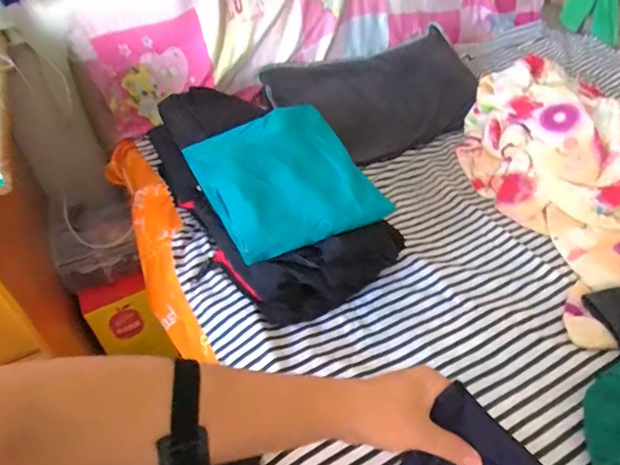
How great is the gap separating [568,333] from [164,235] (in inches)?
28.12

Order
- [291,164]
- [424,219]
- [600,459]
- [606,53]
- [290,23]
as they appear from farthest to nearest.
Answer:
[606,53] → [290,23] → [424,219] → [291,164] → [600,459]

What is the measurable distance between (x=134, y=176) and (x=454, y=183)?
0.763 meters

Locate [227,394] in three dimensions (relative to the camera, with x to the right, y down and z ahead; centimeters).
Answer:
(-6.5, 12.9, 34.9)

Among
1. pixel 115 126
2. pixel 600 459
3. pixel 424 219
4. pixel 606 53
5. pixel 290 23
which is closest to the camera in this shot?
pixel 600 459

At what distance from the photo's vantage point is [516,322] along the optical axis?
701 millimetres

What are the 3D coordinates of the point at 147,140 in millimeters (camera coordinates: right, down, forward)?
(-381, -216, 1028)

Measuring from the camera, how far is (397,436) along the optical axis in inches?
14.74

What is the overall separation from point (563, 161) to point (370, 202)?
1.601ft

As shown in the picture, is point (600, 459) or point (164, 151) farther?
point (164, 151)

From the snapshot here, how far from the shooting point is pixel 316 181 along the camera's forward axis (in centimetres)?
66.6

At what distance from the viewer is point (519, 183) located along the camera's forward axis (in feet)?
3.017

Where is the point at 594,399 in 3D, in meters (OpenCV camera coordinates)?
(0.370, 0.217, 0.569)

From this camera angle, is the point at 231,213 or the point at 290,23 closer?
the point at 231,213

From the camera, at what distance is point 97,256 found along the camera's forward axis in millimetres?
932

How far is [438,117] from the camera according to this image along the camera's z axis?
1.110m

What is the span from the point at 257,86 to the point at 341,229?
69.0 cm

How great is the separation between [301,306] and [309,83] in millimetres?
671

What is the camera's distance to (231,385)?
1.161ft

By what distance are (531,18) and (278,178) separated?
138.0 centimetres

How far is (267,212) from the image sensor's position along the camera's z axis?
63.4 cm

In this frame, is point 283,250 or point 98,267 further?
point 98,267

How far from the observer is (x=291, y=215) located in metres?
0.639
